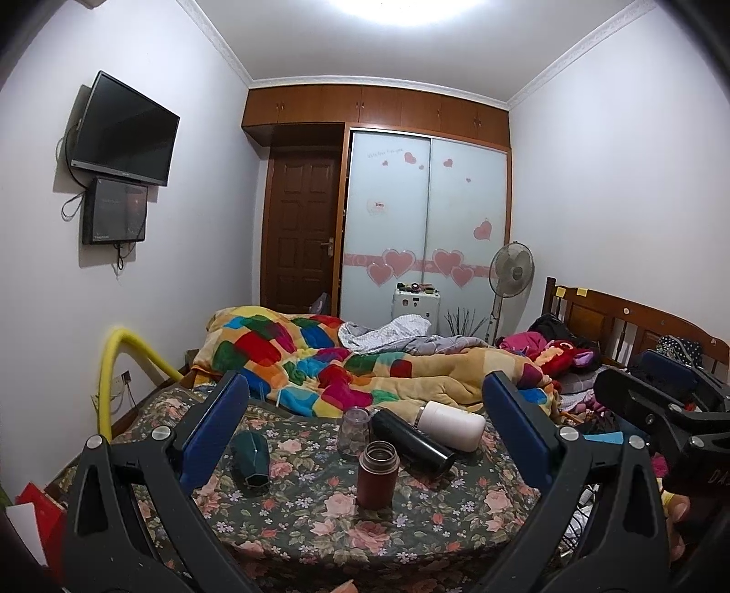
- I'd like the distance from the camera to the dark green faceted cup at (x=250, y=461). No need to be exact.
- 38 centimeters
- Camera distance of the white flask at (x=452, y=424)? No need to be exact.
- 49 centimeters
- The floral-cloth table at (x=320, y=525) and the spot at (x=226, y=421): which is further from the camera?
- the floral-cloth table at (x=320, y=525)
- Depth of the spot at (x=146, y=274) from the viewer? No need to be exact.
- 123 centimeters
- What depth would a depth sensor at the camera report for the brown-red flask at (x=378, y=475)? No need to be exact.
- 33 centimeters
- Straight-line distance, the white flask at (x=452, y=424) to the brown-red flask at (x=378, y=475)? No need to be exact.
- 22 centimeters
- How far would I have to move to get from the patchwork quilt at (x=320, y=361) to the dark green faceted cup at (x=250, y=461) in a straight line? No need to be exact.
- 70 centimeters
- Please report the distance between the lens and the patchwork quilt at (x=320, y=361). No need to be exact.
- 108 centimeters
